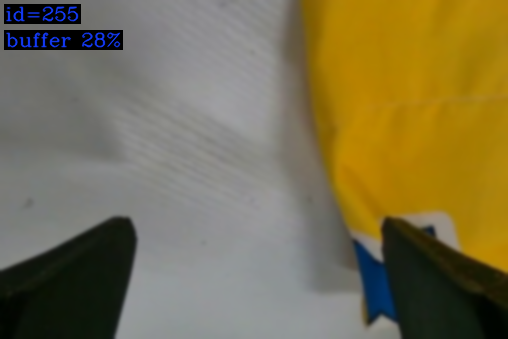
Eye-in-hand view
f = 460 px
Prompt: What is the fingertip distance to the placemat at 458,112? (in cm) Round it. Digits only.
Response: 9

